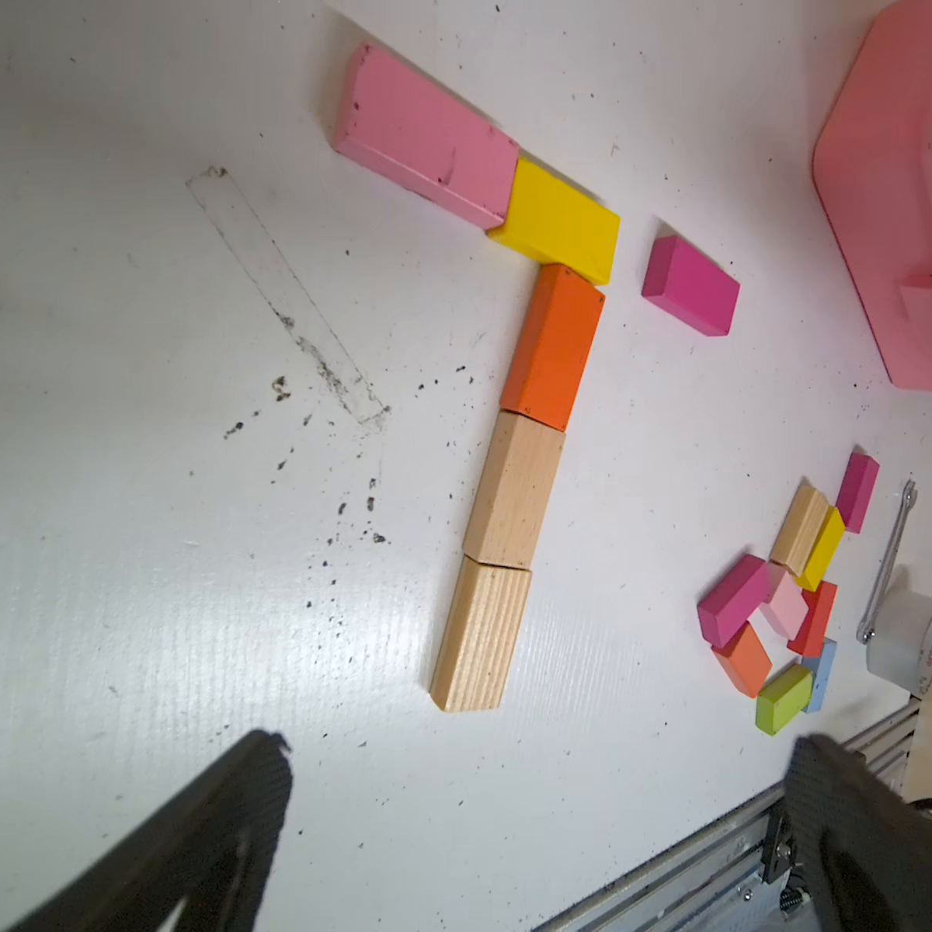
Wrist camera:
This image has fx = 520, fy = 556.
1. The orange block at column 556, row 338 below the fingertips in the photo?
no
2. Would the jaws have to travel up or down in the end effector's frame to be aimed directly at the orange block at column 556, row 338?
up
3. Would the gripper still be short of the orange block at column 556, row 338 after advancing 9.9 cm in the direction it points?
yes
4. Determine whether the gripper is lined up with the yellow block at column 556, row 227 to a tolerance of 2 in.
no
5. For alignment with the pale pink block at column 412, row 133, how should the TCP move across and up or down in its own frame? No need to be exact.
left: 4 cm and up: 10 cm
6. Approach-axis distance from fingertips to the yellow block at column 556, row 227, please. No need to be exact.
16 cm
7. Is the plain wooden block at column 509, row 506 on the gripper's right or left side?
left
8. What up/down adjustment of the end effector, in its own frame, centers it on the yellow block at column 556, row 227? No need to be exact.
up: 7 cm
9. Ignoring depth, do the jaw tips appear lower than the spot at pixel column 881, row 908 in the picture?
no
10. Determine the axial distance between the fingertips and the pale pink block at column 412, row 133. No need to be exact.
13 cm
